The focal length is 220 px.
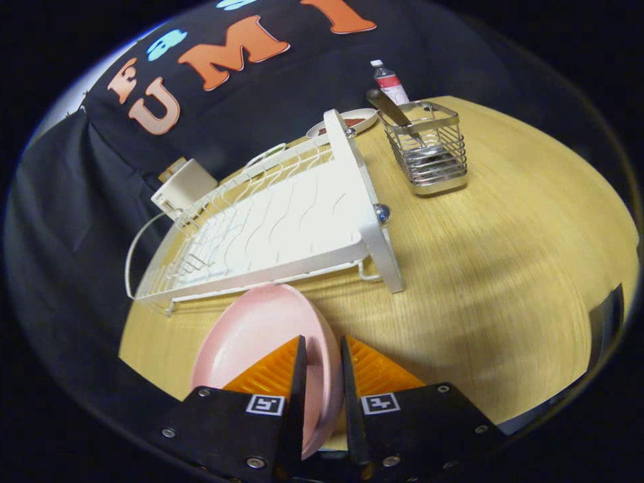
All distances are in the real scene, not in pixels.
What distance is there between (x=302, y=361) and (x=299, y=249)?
6.49 inches

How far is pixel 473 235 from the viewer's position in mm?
158

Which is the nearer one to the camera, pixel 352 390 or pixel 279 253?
pixel 352 390

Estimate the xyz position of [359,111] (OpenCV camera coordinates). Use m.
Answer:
(0.105, -0.414, 0.503)

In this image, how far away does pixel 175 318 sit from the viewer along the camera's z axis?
295 millimetres

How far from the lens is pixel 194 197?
579 mm

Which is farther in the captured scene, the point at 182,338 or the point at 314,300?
the point at 182,338

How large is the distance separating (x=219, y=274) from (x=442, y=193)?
0.322 m

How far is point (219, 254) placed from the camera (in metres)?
0.340

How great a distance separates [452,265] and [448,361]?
86 mm

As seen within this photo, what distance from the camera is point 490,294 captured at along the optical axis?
0.122 meters

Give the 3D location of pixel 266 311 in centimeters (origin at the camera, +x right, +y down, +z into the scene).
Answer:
(-5.4, 7.8, 19.9)

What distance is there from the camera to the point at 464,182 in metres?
0.184

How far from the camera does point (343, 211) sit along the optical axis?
0.872 ft

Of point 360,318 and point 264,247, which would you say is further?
point 264,247

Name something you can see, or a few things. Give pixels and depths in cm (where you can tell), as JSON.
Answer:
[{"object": "red label", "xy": [389, 80]}, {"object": "wire basket", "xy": [432, 151]}, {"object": "pale pink plate", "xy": [260, 332]}, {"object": "wooden table", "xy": [508, 268], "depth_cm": 12.4}, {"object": "metal spoon", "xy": [394, 111]}, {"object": "white box", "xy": [183, 187], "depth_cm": 54.1}]

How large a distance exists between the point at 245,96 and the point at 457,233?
0.767 m

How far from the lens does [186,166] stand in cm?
57.6
